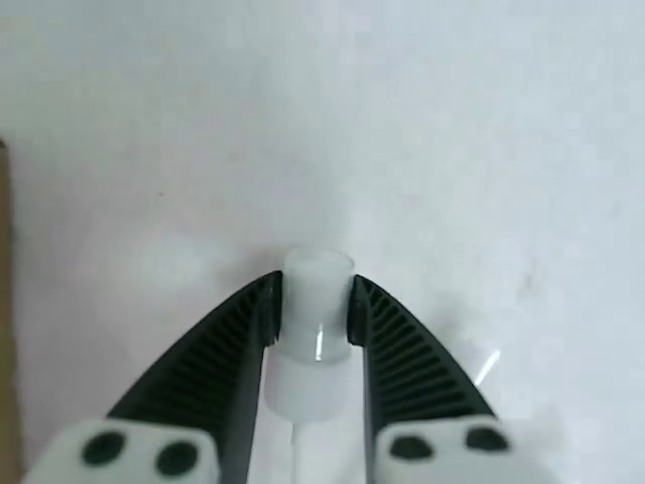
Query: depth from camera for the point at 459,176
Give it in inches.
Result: Around 5.2 in
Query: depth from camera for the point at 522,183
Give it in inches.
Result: Around 5.2 in
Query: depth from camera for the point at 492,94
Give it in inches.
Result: Around 4.9 in
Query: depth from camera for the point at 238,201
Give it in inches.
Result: Around 5.2 in
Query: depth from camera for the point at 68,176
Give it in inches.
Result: Around 5.0 in
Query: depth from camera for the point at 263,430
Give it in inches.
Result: Around 6.2 in
